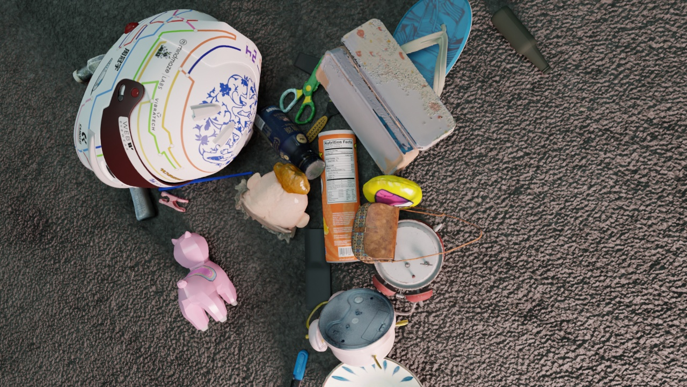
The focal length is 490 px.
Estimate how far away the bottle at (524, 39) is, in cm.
76.3
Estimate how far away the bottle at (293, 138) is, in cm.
81.6
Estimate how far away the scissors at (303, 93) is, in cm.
85.0
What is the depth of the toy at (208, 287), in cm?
84.7
